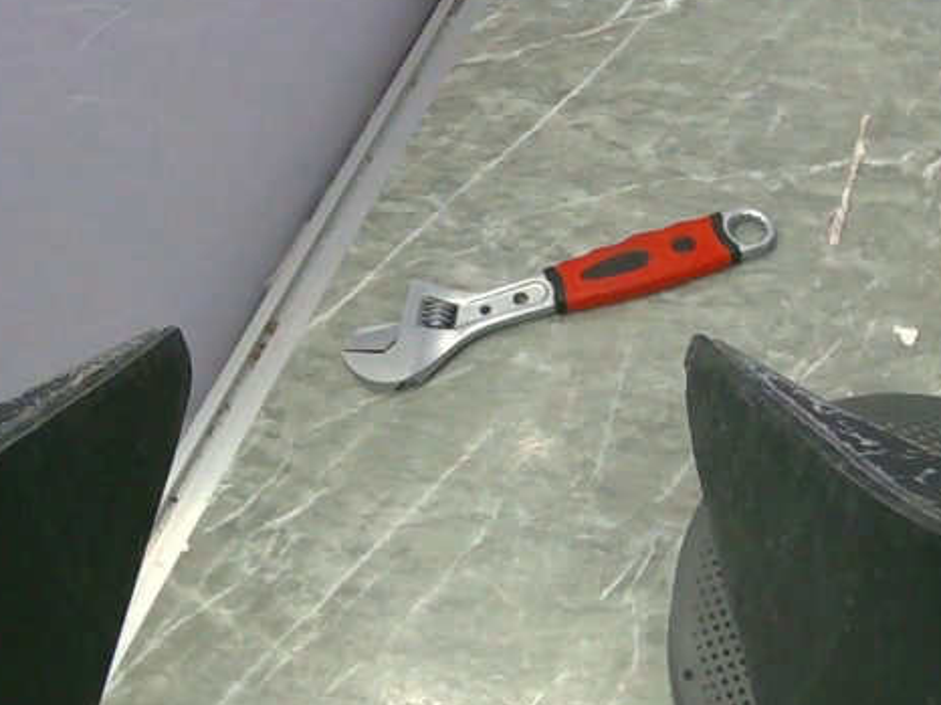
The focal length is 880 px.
* **the red-handled wrench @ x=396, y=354 offset from the jaw tips along pointing direction (cm):** 18.1
* **the red-handled wrench L/R of the fingertips:** left
